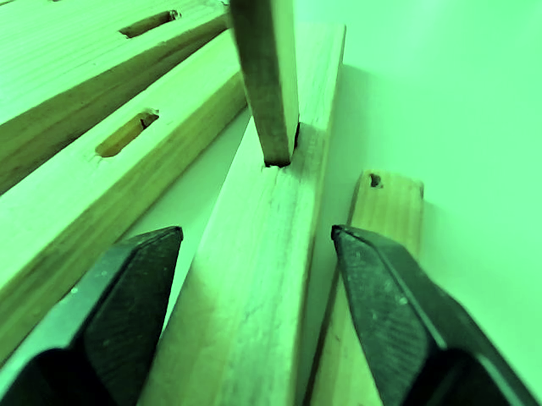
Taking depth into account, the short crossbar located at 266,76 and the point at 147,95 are 84 mm apart.
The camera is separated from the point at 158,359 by 66 mm.
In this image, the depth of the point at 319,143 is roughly 107 mm.
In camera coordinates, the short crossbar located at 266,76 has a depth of 63 mm.
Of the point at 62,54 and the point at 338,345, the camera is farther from the point at 62,54.
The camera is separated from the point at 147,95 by 121 mm.
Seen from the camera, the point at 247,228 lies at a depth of 87 mm.
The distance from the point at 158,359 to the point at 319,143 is 93 mm.
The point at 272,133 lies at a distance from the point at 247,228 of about 34 mm.
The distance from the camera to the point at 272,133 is 87 mm.
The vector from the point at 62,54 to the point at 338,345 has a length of 177 mm.
